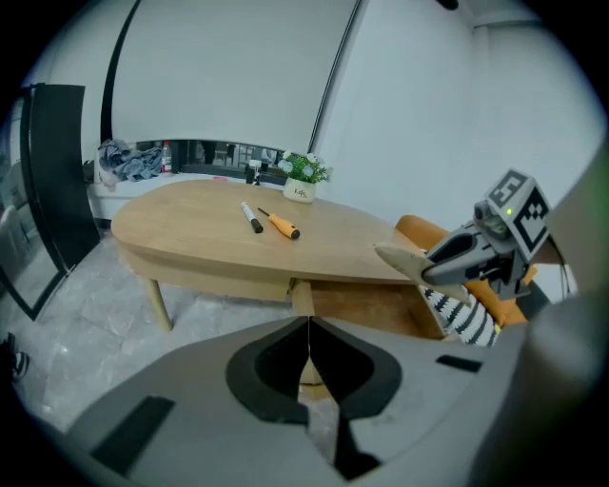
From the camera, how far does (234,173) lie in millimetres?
892

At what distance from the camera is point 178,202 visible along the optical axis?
300mm

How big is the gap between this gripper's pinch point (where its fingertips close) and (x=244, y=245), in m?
0.177

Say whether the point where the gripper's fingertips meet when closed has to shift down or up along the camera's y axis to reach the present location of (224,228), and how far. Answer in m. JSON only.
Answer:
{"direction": "up", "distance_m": 0.084}

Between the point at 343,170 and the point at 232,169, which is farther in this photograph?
the point at 232,169

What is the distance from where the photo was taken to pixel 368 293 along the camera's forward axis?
0.363m

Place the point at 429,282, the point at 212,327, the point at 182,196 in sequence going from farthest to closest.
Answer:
the point at 212,327, the point at 182,196, the point at 429,282

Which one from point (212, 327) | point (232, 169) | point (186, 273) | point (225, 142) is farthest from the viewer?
point (232, 169)

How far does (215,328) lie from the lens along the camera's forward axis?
45.3 centimetres

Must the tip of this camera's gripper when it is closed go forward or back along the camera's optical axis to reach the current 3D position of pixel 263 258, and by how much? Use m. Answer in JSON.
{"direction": "forward", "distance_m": 0.113}

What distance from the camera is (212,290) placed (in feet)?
0.868

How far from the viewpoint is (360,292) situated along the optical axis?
0.357 metres

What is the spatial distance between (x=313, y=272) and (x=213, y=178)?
0.932m

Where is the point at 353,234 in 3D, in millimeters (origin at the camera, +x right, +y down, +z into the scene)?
(137, -28, 405)

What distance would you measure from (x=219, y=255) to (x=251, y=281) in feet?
0.293

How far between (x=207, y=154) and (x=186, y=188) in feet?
2.942

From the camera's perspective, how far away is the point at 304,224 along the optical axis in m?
0.373

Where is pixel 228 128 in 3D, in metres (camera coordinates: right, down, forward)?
(-0.445, -0.663, 0.633)

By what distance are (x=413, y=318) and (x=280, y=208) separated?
1.652 feet

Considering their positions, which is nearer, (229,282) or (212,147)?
(229,282)

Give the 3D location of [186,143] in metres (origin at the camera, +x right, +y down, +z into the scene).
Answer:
(-0.855, -0.726, 0.722)

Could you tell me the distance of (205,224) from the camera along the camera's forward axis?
25.3 centimetres

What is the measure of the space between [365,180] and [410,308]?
2.262ft

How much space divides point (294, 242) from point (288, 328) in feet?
0.694

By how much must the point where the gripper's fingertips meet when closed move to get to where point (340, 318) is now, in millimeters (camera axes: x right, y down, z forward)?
(65, 108, 176)

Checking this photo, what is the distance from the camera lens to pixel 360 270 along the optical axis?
0.264 metres

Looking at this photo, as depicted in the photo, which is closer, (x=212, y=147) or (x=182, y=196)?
(x=182, y=196)
